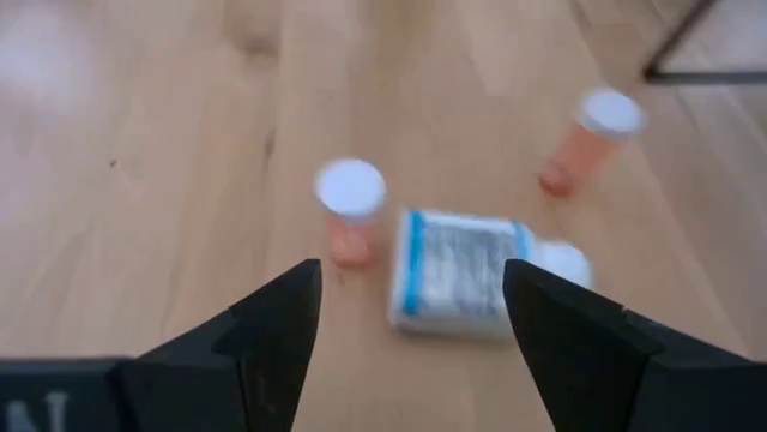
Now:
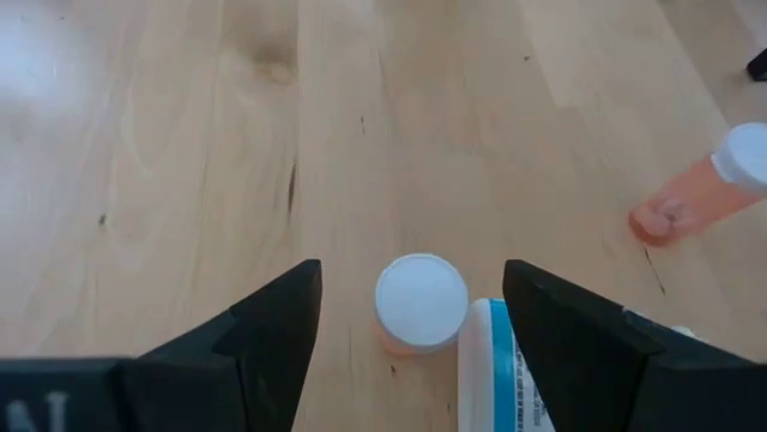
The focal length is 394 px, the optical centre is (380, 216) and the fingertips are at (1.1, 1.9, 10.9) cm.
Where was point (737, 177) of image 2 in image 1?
[596, 128]
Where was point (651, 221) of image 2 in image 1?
[551, 175]
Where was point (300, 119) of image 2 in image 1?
[280, 96]
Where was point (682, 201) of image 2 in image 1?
[569, 155]
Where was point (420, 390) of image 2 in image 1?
[360, 300]
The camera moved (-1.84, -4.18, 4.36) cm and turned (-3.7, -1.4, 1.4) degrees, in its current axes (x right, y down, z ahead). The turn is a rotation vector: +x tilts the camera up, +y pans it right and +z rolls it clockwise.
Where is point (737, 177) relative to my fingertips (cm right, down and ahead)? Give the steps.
Match in image 1: (596, 128)
Lens distortion: small
Corrected for the turn = (596, 128) rotated by (3.7, 1.4, -1.4) degrees = (610, 94)
Shift in x = 610 - 737 = -127 px
Pixels from centre = 610 - 380 = 230 px
Depth = (focal length × move right - pixels from centre × move ahead) / shift = (394 × (-1.84) - 230 × 4.36) / (-127) = (-724.96 - 1002.8) / (-127) = -1727.76 / (-127) = 13.6 cm
Right of the camera ≈ 12.5 cm
Down from the camera ≈ -1.4 cm
Offset = (right, down, depth) - fingertips = (12.5, -1.4, 13.6) - (1.1, 1.9, 10.9) = (11.4, -3.3, 2.7) cm
Would closing now pinch that exact spot? no
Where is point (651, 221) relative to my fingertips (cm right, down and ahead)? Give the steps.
Match in image 1: (551, 175)
Lens distortion: small
Corrected for the turn = (551, 175) rotated by (3.7, 1.4, -1.4) degrees = (563, 144)
Shift in x = 563 - 651 = -88 px
Pixels from centre = 563 - 380 = 183 px
Depth = (focal length × move right - pixels from centre × move ahead) / shift = (394 × (-1.84) - 183 × 4.36) / (-88) = (-724.96 - 797.88) / (-88) = -1522.84 / (-88) = 17.3 cm
Right of the camera ≈ 12.1 cm
Down from the camera ≈ 0.2 cm
Offset = (right, down, depth) - fingertips = (12.1, 0.2, 17.3) - (1.1, 1.9, 10.9) = (11.0, -1.7, 6.4) cm
Would closing now pinch that exact spot? no
